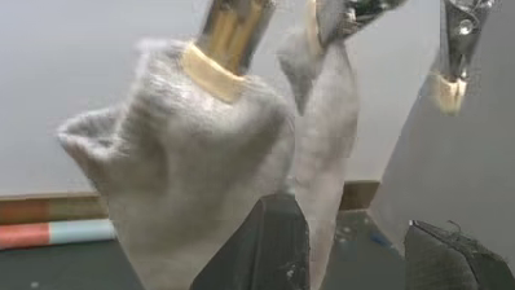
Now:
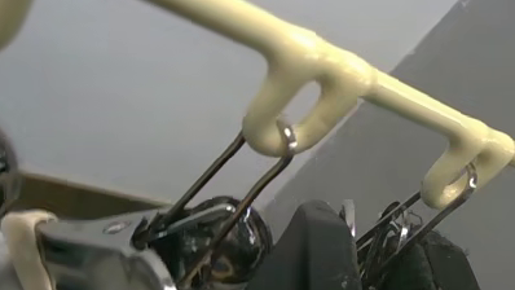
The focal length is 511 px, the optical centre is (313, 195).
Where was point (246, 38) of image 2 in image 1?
out of view
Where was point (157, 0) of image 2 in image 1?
moved
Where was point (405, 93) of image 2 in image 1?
out of view
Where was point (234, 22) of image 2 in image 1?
out of view
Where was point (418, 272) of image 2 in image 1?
on the gripper
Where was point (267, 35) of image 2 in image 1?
out of view
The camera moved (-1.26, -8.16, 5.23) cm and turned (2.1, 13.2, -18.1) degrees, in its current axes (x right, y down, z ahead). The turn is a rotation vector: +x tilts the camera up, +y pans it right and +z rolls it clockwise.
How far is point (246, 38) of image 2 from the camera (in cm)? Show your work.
Same point in image 1: out of view, so can't triangulate
Depth by eye ≈ 7.6 cm
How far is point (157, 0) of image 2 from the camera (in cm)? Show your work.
Same point in image 1: it moved, so can't triangulate
Depth by eye ≈ 7.3 cm
